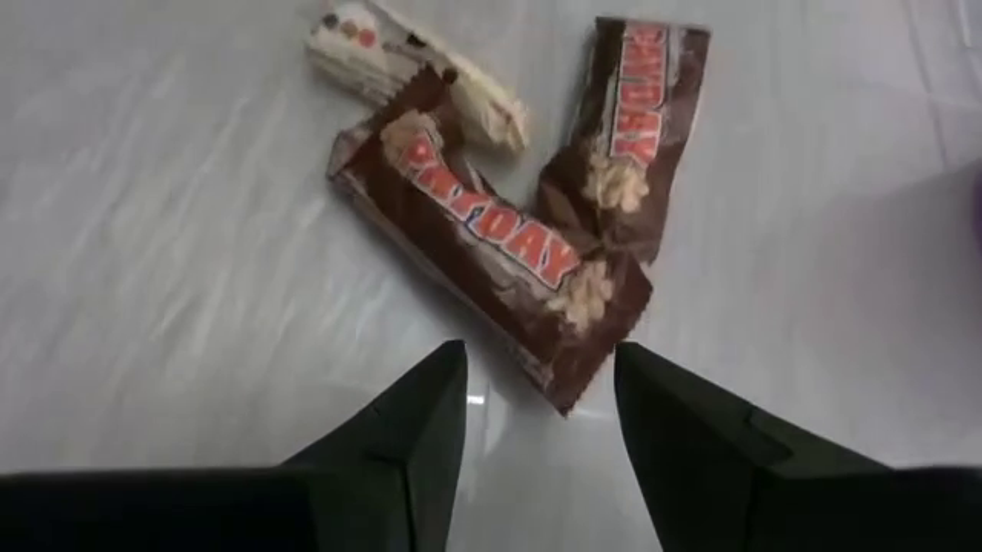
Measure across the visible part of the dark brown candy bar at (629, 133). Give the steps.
Real size ≈ 3.4 cm
Edges: (575, 119), (683, 148)
Size in pixels = √((683 - 575)² + (148 - 119)²) = 112 px
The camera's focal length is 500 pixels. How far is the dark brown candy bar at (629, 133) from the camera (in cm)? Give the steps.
Distance = focal length × real size / size in pixels = 500 × 3.4 / 112 = 15.2 cm
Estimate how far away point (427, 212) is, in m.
0.12
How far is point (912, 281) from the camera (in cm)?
18.1
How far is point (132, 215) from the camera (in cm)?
13.0
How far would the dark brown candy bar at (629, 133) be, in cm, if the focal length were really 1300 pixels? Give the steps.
Distance = focal length × real size / size in pixels = 1300 × 3.4 / 112 = 39.5 cm
